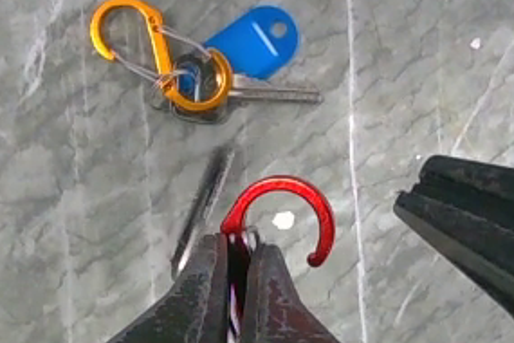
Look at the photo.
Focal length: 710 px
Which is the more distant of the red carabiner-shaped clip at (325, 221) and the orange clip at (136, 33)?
The orange clip.
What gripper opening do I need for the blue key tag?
Approx. 2.7cm.
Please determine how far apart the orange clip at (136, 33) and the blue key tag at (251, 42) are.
Approx. 4.0cm.
